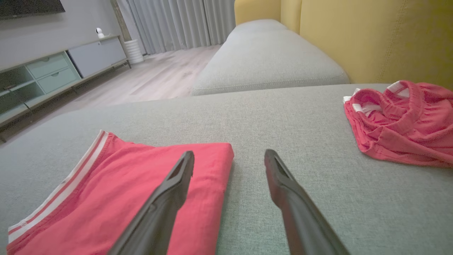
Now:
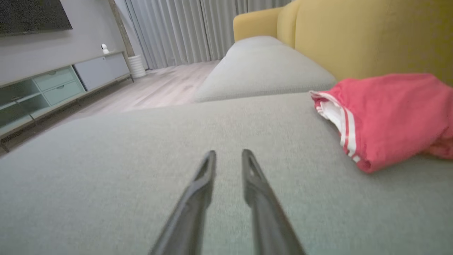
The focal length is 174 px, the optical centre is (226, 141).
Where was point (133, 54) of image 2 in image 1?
[129, 38]
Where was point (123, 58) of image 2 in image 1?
[119, 43]
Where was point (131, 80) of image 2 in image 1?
[128, 66]
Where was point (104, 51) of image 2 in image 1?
[100, 35]
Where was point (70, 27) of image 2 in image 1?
[62, 10]
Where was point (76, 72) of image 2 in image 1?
[71, 58]
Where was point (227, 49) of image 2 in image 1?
[227, 34]
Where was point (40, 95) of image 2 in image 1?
[34, 83]
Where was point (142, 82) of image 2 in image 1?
[140, 68]
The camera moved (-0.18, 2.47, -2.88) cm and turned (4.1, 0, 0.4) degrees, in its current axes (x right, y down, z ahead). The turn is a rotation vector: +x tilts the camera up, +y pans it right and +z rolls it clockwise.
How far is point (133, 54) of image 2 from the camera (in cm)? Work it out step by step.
Same point in image 1: (129, 38)
Lens distortion: small
Without the rotation = (129, 38) rotated by (-4.1, 0, -0.4) degrees = (132, 55)
Disparity in x = 132 − 133 = -1 px, too small to triangulate
Depth ≈ 306.6 cm
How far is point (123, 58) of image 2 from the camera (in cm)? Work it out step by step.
Same point in image 1: (119, 43)
Lens distortion: small
Without the rotation = (119, 43) rotated by (-4.1, 0, -0.4) degrees = (122, 60)
Disparity in y = 60 − 58 = 2 px, too small to triangulate
Depth ≈ 265.6 cm
